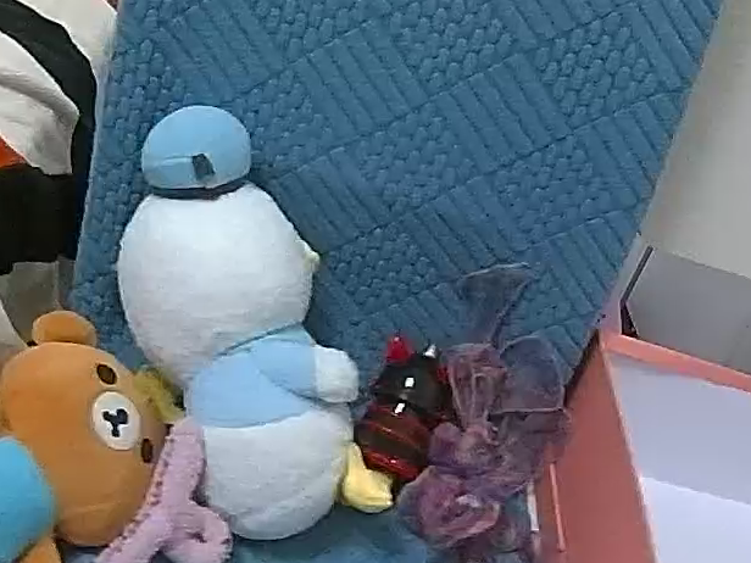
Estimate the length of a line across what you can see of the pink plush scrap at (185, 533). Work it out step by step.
Actual span ≈ 5.9 cm
Opposite edges: (141, 507), (227, 558)
Span in the image = sqrt((227 - 141)^2 + (558 - 507)^2) = 100 px
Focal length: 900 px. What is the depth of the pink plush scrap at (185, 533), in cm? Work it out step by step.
Distance = focal length * actual span / span in the image = 900 * 5.9 / 100 = 53.1 cm
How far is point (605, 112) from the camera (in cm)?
53.6
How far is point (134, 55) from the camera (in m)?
0.569
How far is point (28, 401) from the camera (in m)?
0.510
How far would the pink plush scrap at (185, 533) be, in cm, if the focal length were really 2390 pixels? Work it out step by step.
Distance = focal length * actual span / span in the image = 2390 * 5.9 / 100 = 141.0 cm
